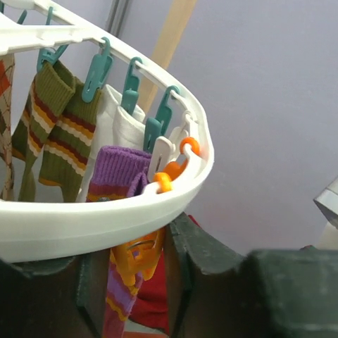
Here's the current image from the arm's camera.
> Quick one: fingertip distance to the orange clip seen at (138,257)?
2.7 cm
